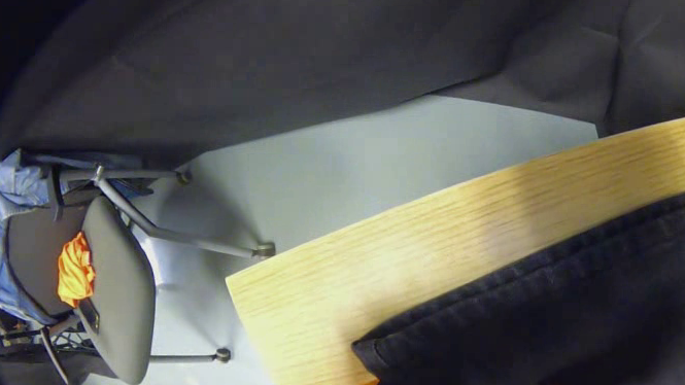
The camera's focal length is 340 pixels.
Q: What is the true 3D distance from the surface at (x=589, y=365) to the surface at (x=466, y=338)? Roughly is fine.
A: Best guess: 5 cm.
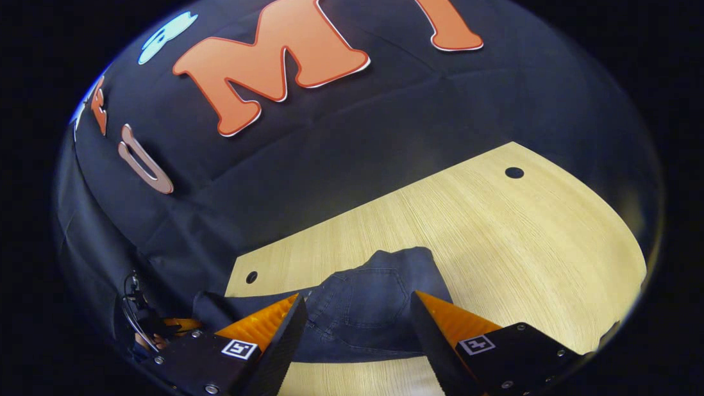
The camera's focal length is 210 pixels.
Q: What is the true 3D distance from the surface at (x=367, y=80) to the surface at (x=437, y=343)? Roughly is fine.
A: Best guess: 47 cm.
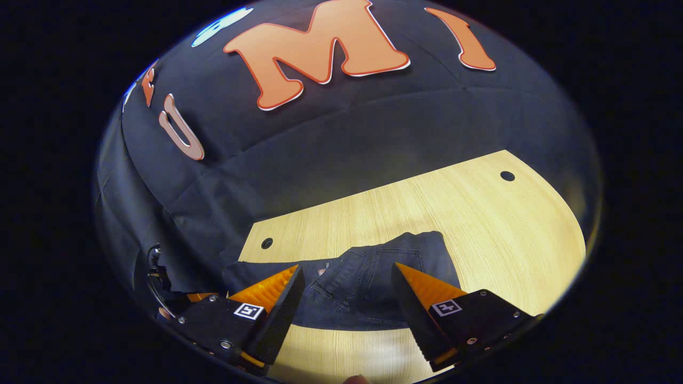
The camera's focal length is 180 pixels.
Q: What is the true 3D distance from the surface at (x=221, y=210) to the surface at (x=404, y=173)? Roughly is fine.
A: Best guess: 82 cm.
